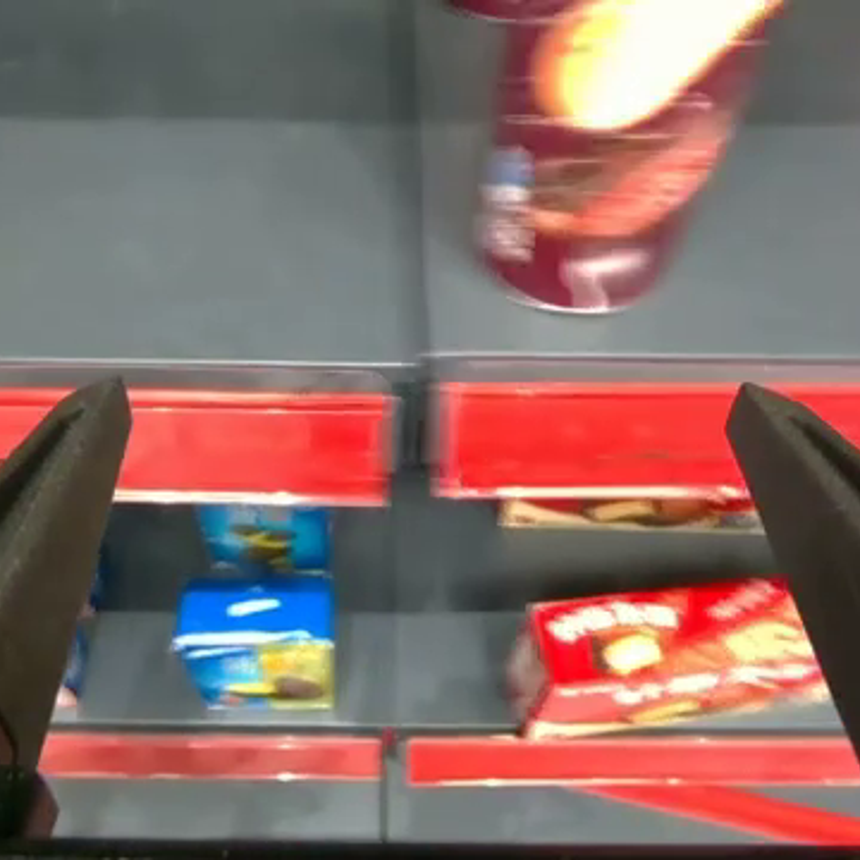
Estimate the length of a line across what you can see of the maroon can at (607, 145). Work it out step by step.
True span ≈ 6.1 cm
Opposite edges: (496, 129), (716, 162)
Span in pixels = √((716 - 496)² + (162 - 129)²) = 222 px
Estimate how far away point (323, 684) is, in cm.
50.9
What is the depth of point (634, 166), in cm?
20.7
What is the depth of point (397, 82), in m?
0.35
